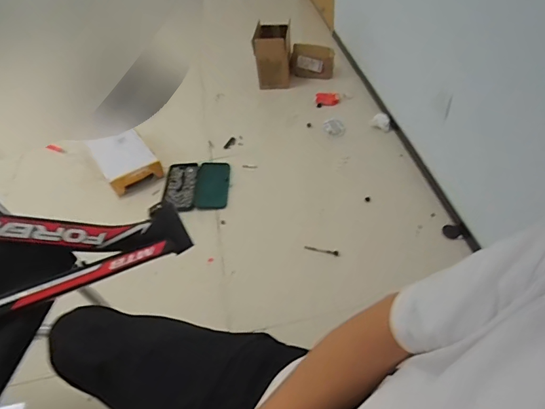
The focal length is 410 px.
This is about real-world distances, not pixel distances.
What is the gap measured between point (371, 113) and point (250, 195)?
2.251 ft

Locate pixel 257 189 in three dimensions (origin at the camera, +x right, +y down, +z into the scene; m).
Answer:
(-0.055, -0.057, 1.581)

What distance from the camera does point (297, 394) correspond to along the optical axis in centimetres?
41.5

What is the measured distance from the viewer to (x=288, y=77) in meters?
1.949

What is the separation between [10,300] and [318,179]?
1054 mm

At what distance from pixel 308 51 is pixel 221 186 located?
0.841 metres

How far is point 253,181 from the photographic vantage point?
1.604 m

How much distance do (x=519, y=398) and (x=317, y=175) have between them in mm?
1360

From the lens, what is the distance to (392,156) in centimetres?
159.9

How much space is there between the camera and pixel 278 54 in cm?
185.1

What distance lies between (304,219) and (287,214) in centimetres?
6.9

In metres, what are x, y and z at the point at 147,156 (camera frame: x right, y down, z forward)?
(-0.532, -0.203, 1.789)

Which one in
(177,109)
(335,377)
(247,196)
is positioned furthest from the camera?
(177,109)

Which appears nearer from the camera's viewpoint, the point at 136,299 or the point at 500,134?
the point at 500,134

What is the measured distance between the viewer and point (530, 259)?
266 millimetres

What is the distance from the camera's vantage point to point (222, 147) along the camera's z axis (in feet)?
5.737

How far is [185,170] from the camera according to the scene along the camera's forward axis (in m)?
1.618

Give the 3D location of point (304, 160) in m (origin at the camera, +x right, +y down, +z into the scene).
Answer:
(0.131, -0.179, 1.672)

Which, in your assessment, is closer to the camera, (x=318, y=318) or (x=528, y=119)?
(x=528, y=119)

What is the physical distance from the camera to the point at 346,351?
41.1 cm

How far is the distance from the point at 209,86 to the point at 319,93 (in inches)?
20.30

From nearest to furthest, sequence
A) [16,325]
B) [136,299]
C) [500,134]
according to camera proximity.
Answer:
[16,325], [500,134], [136,299]

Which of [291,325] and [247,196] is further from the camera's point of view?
[247,196]
